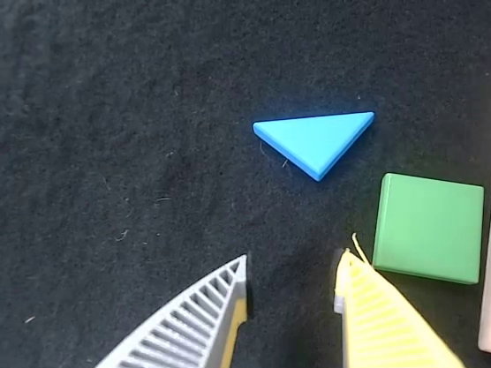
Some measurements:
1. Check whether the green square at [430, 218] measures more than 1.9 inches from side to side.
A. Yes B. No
B
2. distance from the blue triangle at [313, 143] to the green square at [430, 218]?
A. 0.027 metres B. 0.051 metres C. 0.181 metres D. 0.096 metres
B
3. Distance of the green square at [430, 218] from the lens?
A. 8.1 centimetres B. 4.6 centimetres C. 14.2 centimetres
C
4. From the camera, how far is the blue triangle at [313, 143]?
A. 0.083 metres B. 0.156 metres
B
